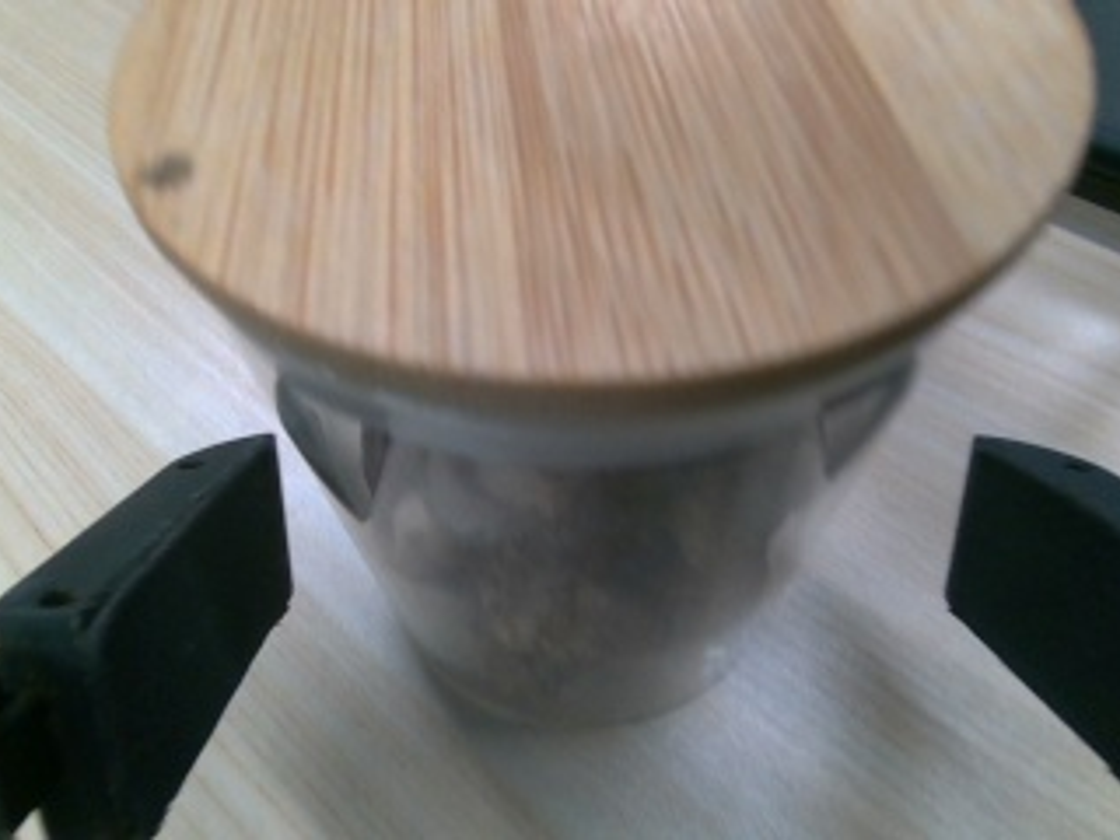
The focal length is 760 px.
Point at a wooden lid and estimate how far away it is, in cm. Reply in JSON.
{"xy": [656, 201], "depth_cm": 4.3}
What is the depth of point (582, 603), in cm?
7.2
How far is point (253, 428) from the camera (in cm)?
14.1
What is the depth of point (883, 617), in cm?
11.7
